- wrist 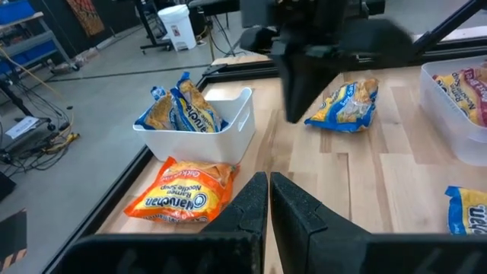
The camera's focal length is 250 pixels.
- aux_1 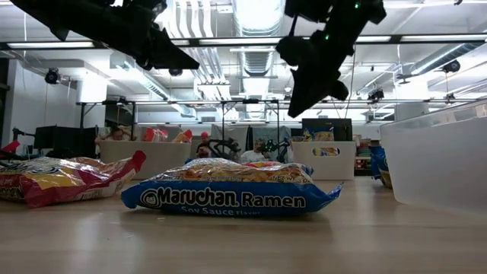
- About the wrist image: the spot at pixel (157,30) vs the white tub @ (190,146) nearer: The white tub @ (190,146).
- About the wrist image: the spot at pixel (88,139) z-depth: 7.9 ft.
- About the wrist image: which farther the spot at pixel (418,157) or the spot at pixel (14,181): The spot at pixel (14,181).
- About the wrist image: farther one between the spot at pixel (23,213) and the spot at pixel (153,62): The spot at pixel (153,62).
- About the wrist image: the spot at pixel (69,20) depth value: 14.6 ft.
